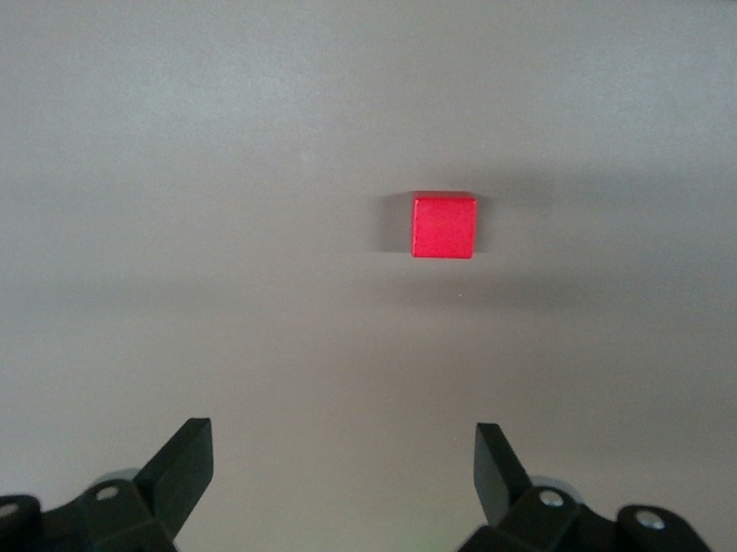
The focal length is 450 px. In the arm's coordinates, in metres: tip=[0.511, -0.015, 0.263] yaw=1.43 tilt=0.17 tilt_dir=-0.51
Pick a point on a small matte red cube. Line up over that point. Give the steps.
Small matte red cube: at (443, 215)
Where the gripper would land: (377, 278)
Offset right in the image ≈ 0.057 m
Offset up in the image ≈ 0.064 m
Image right, in the arm's axes = (cos(yaw), sin(yaw)) = (cos(1.43), sin(1.43)) = (0.140, 0.990)
Image up, in the arm's axes = (-sin(yaw), cos(yaw)) = (-0.990, 0.140)
Move = offset right × image right + offset up × image up = 0.057 × (0.140, 0.990) + 0.064 × (-0.990, 0.140) = (-0.055, 0.065) m
Target = tip + move = (0.511, -0.015) + (-0.055, 0.065) = (0.456, 0.050) m
Distance to move = √((-0.055)² + 0.065²) = 0.085 m
Lined up before the move (within 0.02 m)? 0.085 ≥ 0.02, so no
